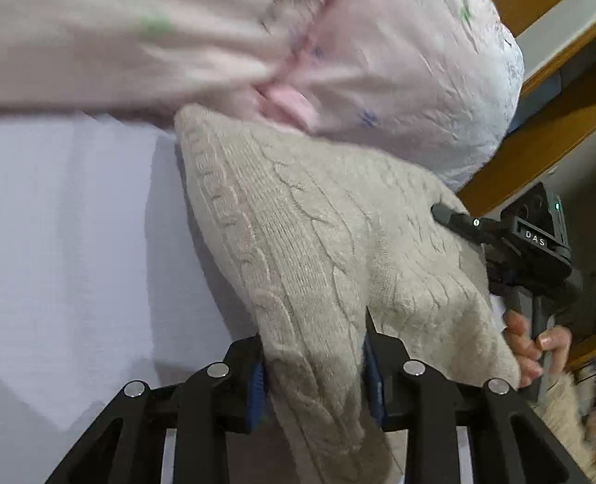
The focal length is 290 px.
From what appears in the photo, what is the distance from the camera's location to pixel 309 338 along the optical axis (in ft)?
0.288

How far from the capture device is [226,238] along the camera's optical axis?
0.111m

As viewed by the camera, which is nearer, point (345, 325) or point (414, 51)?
point (345, 325)

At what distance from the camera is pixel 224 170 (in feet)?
0.415

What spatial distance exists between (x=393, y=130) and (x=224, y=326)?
1.022 feet

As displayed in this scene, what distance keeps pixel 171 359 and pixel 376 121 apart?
0.326 meters

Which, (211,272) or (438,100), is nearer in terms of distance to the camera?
(211,272)

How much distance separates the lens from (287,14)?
20.8 centimetres

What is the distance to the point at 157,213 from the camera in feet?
0.572

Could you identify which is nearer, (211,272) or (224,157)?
(224,157)

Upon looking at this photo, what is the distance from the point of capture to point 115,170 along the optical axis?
0.171 meters

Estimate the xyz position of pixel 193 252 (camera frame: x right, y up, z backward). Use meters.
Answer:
(-0.068, -0.007, -0.175)

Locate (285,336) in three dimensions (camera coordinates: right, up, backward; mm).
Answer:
(-4, -31, -89)

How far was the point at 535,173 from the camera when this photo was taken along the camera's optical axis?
119.9cm

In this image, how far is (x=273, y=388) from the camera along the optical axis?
9.1 centimetres

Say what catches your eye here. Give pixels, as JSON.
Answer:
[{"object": "white bed sheet", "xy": [50, 239]}, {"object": "folded cream cable-knit sweater", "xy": [309, 257]}]

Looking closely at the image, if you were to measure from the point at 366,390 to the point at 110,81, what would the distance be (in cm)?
25.6
